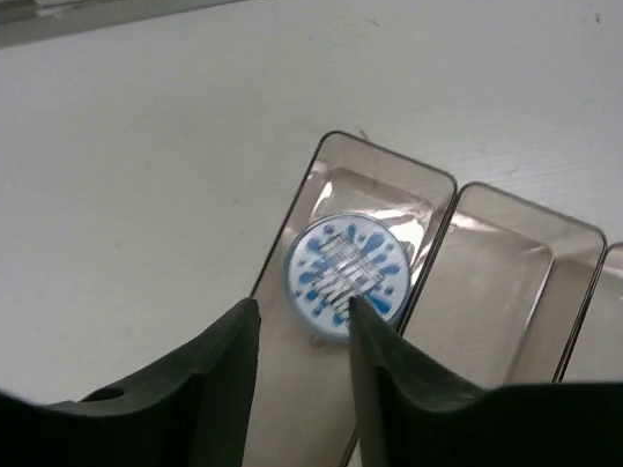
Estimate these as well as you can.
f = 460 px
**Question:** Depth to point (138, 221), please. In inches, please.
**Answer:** 12.6 in from the camera.

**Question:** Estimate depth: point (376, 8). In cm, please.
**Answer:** Roughly 33.4 cm.

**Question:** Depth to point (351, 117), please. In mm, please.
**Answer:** Estimated at 321 mm.

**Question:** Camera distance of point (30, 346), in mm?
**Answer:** Approximately 311 mm.

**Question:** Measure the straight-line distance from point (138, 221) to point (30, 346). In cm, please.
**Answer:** Looks like 11.2 cm.

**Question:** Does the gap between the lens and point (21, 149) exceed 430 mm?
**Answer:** no

